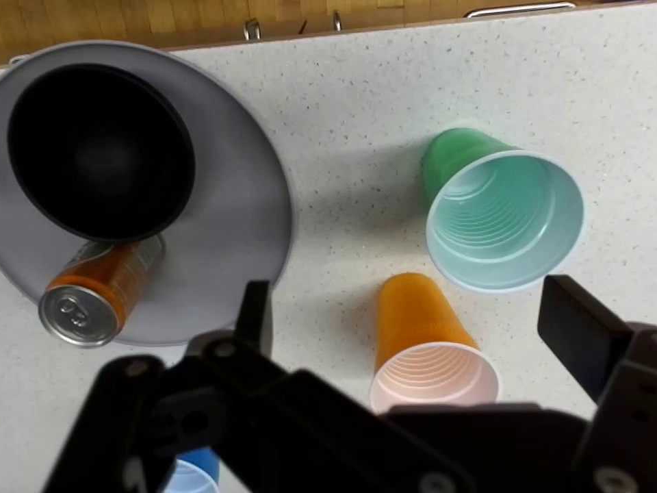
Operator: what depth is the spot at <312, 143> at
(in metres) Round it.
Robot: around 0.39 m
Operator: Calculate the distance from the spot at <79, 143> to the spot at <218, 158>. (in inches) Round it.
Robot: around 4 in
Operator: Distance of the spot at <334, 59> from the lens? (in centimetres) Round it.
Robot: around 37 cm
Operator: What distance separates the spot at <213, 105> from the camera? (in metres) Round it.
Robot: around 0.37 m
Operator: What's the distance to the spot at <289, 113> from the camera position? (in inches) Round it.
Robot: around 15 in
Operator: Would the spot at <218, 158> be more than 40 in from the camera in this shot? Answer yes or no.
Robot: no
